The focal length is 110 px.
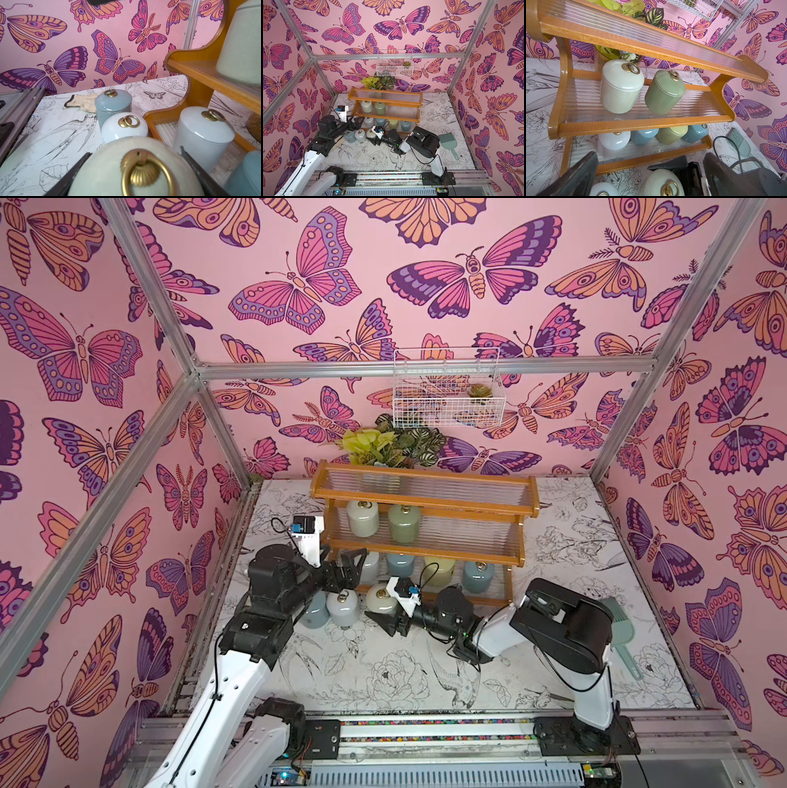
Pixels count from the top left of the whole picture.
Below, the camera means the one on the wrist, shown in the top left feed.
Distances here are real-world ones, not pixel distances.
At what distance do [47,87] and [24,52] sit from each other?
5.36 inches

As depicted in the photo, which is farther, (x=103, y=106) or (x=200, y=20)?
(x=200, y=20)

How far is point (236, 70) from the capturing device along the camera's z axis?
0.127 meters

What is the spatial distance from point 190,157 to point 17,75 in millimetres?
607

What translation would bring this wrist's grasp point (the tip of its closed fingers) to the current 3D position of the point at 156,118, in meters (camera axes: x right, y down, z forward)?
(0.061, -0.001, 0.185)

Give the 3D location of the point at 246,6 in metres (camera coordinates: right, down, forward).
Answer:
(0.125, -0.091, 0.110)

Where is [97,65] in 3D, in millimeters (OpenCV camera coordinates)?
(-152, -139, 517)

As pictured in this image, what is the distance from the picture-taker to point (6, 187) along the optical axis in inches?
7.44

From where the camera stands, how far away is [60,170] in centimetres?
20.8

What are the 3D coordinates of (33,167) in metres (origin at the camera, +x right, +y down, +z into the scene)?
(-0.178, 0.120, 0.213)

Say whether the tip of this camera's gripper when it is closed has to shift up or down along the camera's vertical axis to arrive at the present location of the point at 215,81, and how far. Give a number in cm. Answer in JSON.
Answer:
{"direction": "up", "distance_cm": 6.7}

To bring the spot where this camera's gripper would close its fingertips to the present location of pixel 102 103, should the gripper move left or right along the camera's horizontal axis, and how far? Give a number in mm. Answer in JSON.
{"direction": "left", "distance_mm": 62}

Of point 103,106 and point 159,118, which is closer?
point 103,106

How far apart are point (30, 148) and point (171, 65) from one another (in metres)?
0.334

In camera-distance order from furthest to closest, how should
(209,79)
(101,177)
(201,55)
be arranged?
(201,55) → (209,79) → (101,177)

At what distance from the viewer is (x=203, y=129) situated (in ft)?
0.494

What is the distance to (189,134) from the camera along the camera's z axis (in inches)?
6.29

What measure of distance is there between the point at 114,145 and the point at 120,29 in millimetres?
506

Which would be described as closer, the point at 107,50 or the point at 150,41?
the point at 107,50

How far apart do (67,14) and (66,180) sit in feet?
1.659

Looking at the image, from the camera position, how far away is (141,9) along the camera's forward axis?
0.475 meters

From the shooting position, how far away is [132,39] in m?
0.518

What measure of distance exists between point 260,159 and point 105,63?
1.739 feet

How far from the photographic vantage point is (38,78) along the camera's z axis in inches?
18.35

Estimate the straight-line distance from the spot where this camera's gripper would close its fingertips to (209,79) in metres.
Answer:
0.121

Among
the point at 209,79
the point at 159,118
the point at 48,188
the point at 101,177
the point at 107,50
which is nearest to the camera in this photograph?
the point at 101,177

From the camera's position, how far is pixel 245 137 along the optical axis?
0.834 feet
